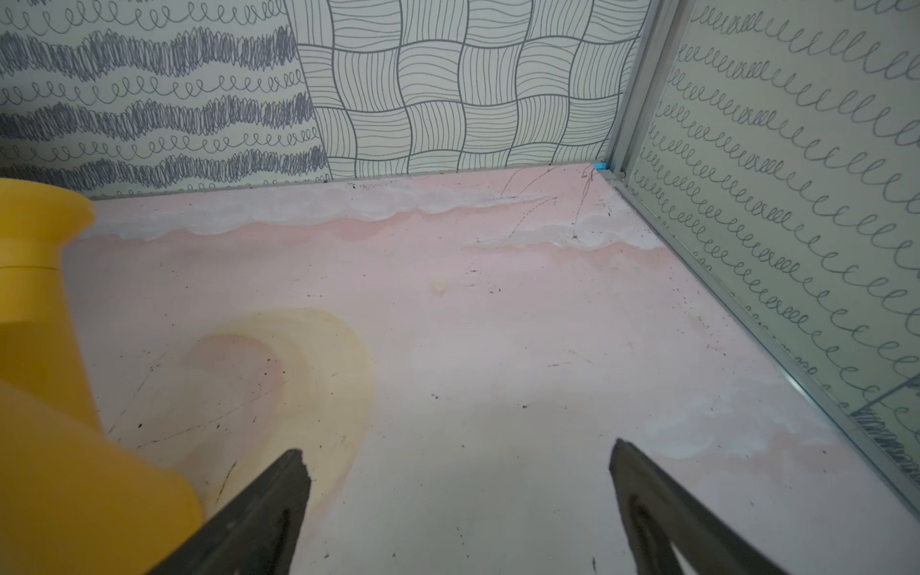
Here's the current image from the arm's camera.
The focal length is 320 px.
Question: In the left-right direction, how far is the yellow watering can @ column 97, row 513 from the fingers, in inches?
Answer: 5 in left

